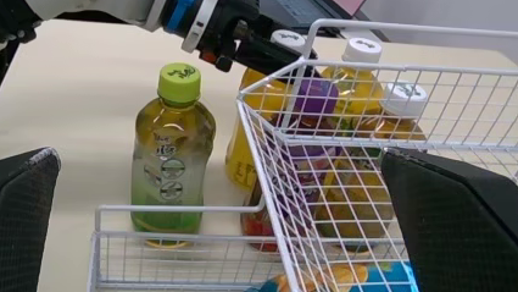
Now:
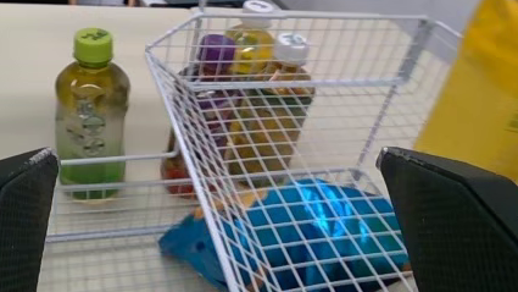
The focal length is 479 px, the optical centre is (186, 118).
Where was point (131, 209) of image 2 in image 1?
[206, 261]
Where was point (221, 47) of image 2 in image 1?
[324, 98]
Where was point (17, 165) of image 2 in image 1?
on the gripper
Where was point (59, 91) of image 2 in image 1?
[139, 127]
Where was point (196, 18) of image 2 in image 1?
[299, 66]
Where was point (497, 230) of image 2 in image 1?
on the gripper
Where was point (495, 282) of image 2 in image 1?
on the gripper
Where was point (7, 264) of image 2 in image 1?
on the gripper
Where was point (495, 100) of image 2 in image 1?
out of view
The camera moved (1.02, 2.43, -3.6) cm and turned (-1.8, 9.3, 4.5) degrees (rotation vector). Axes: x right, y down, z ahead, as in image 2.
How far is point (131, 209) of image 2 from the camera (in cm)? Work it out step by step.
Match in image 1: (206, 261)
Lens distortion: small
With the camera's turn undone = (206, 261) rotated by (1.8, -9.3, -4.5) degrees = (139, 246)
Shift in y = 246 - 209 = 37 px
Pixels from centre = 246 - 118 = 128 px
Depth = (focal length * move down - pixels from centre * move ahead) / shift = (479 * 2.43 - 128 * (-3.6)) / 37 = (1163.97 - (-460.8)) / 37 = 1624.77 / 37 = 43.9 cm
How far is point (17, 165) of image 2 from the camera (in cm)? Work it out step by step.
Match in image 1: it moves with the camera, so can't triangulate
Depth ~ 8.3 cm
